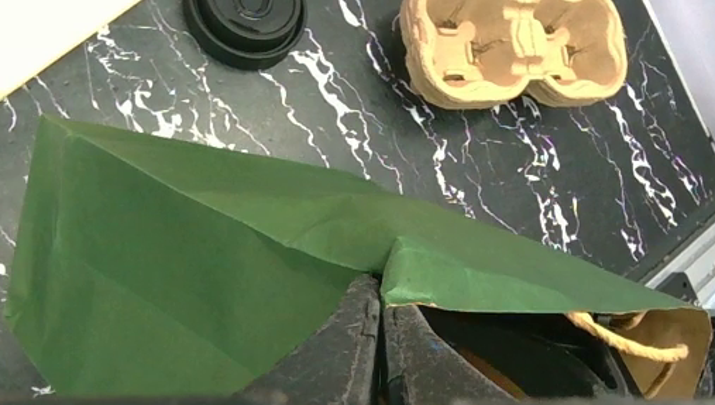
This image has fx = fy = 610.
measured depth of the point at (281,127): 47.4 cm
measured depth of the point at (203,119): 45.1 cm
the point at (370,261) or the point at (629,123) nearer camera: The point at (370,261)
distance from camera to the point at (265,256): 17.3 cm
